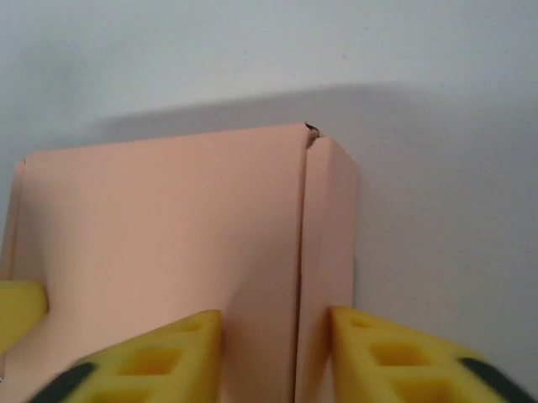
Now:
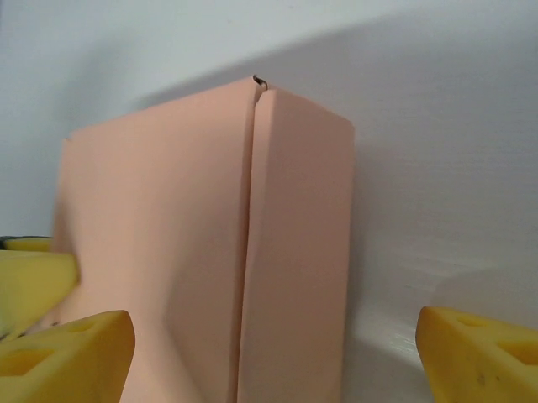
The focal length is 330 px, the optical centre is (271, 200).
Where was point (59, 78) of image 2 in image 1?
[13, 36]
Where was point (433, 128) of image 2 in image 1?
[504, 117]
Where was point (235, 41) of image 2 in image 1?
[272, 16]
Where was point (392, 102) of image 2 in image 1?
[460, 91]
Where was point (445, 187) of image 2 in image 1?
[516, 174]
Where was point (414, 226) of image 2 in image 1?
[483, 211]
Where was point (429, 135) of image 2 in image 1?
[500, 124]
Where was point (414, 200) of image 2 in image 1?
[483, 186]
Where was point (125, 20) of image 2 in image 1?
out of view
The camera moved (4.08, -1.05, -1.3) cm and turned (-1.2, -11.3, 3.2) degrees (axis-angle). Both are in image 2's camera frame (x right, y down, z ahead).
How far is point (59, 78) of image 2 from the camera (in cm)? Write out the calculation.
Same point in image 1: (13, 36)
Lens distortion: small
With the camera's turn undone = (13, 36) rotated by (1.2, 11.3, -3.2) degrees = (96, 59)
Shift in x = 96 - 59 = 37 px
Pixels from centre = 96 - 271 = -175 px
Depth = (focal length * move right - pixels from centre * move ahead) / shift = (330 * 4.08 - (-175) * (-1.3)) / 37 = (1346.4 - 227.5) / 37 = 1118.9 / 37 = 30.2 cm
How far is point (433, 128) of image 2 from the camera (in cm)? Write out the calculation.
Same point in image 1: (504, 117)
Lens distortion: small
With the camera's turn undone = (504, 117) rotated by (1.2, 11.3, -3.2) degrees = (614, 76)
Shift in x = 614 - 433 = 181 px
Pixels from centre = 614 - 271 = 343 px
Depth = (focal length * move right - pixels from centre * move ahead) / shift = (330 * 4.08 - 343 * (-1.3)) / 181 = (1346.4 - (-445.9)) / 181 = 1792.3 / 181 = 9.9 cm
